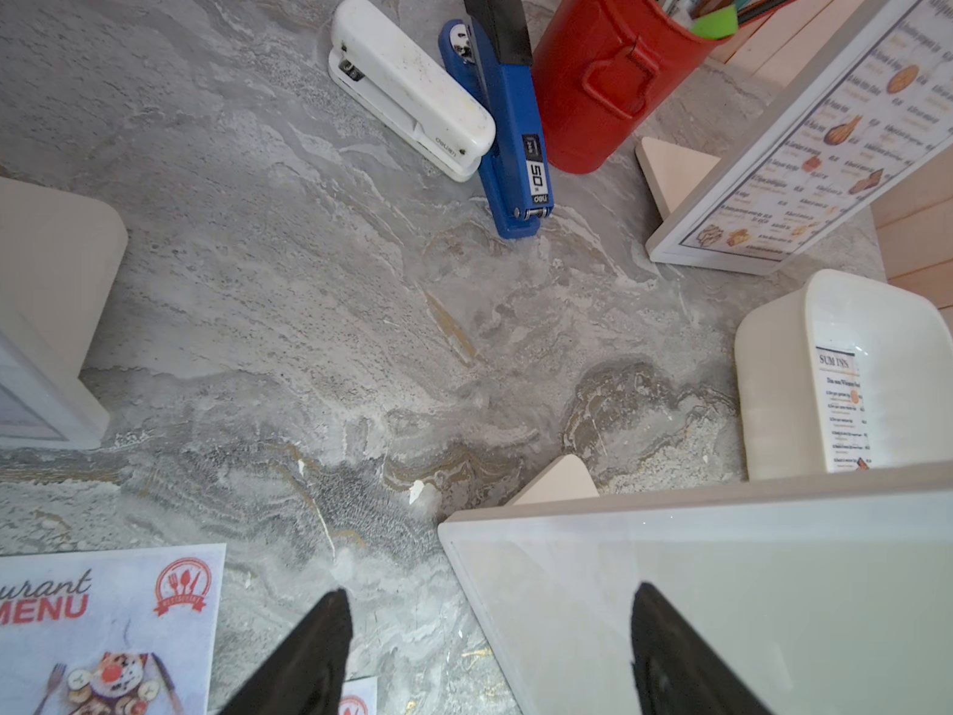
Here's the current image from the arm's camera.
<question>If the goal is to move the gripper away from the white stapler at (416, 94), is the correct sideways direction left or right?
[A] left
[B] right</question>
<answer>B</answer>
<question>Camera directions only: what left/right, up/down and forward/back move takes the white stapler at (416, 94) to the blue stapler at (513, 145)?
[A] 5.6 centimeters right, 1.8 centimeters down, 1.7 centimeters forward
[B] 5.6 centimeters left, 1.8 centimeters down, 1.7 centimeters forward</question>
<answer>A</answer>
